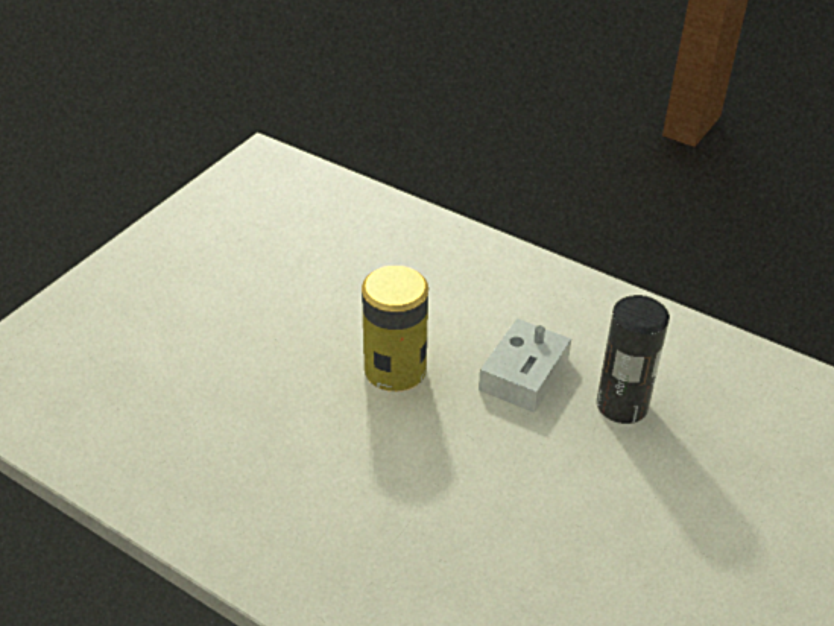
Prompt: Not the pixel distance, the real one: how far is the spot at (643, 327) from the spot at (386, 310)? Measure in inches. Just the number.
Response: 9.5

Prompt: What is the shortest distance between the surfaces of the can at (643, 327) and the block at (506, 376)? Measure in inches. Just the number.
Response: 1.9

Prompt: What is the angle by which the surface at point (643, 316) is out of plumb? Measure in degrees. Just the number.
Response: 90

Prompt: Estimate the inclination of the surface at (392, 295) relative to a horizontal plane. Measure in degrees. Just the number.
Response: 0

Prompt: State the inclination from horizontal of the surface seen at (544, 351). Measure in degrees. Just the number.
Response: 1

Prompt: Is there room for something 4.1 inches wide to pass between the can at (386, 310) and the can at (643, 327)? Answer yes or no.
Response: Yes

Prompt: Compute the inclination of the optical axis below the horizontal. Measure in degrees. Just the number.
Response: 43

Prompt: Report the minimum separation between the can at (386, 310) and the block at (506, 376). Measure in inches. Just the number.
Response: 2.2

